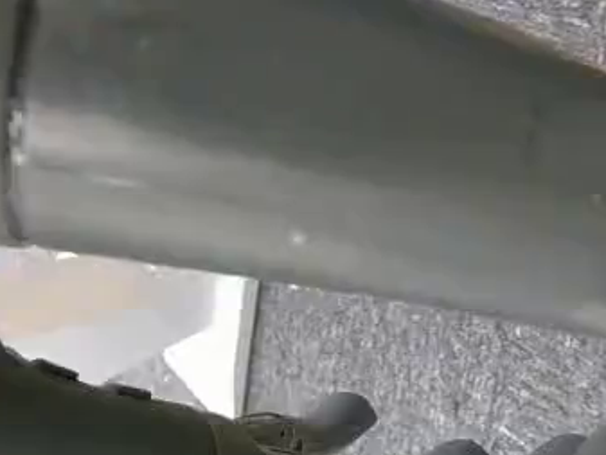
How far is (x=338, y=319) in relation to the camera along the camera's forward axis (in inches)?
37.13

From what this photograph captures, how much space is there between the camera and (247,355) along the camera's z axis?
1.116 m

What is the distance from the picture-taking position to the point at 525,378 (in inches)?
28.17

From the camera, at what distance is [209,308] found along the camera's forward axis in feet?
3.848

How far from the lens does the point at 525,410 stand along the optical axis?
2.356 ft

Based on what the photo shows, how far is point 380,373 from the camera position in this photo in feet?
2.920

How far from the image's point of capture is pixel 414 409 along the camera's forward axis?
849 millimetres
